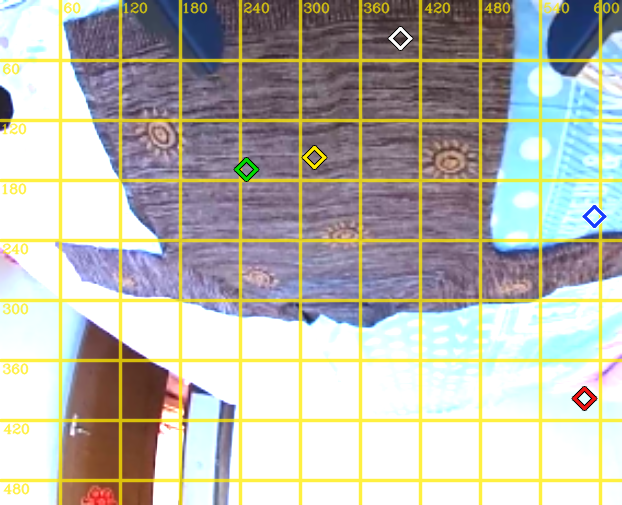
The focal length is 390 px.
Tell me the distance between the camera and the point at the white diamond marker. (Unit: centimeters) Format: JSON {"value_cm": 24.4}
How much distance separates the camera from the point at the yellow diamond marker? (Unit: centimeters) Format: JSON {"value_cm": 34.1}
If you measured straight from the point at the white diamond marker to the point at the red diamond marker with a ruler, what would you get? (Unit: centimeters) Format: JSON {"value_cm": 258.7}
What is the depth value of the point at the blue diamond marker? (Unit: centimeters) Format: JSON {"value_cm": 37.0}
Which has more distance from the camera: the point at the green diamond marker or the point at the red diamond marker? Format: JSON {"value": "point at the red diamond marker"}
